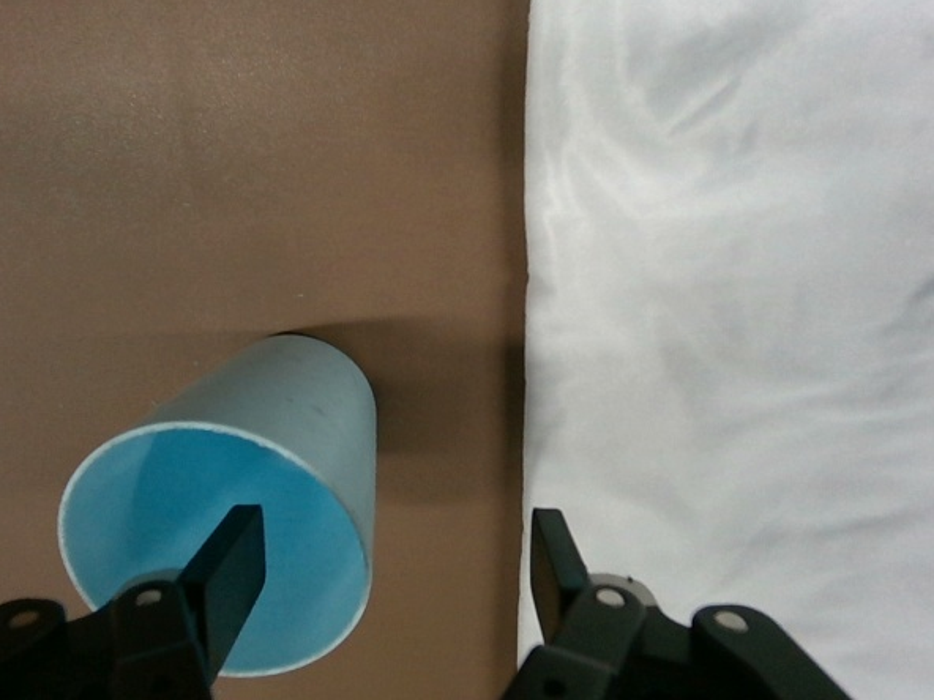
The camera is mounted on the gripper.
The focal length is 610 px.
> If someone slid the blue cup seen at (209, 495) farther out on the gripper's same side, would it move right or left as seen by the camera?
Left.
> To open up the sideways distance to the blue cup seen at (209, 495), should the arm shift left or right as seen by the wrist camera?
Right.
